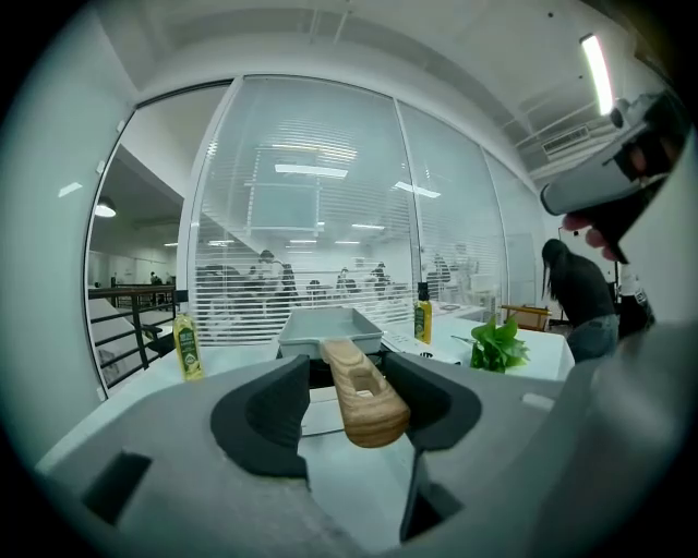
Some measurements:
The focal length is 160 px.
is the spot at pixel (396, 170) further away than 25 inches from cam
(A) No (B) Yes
(B) Yes
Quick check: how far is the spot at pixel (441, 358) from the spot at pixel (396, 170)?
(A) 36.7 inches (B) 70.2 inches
(A) 36.7 inches
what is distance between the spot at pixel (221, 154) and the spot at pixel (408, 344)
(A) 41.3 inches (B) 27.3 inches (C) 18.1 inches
(A) 41.3 inches
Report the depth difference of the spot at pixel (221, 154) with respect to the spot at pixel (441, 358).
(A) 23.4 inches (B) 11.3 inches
(B) 11.3 inches
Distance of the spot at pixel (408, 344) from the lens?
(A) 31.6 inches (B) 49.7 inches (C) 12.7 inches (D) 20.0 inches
(C) 12.7 inches
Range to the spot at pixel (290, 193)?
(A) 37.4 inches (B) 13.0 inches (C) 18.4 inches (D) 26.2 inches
(D) 26.2 inches
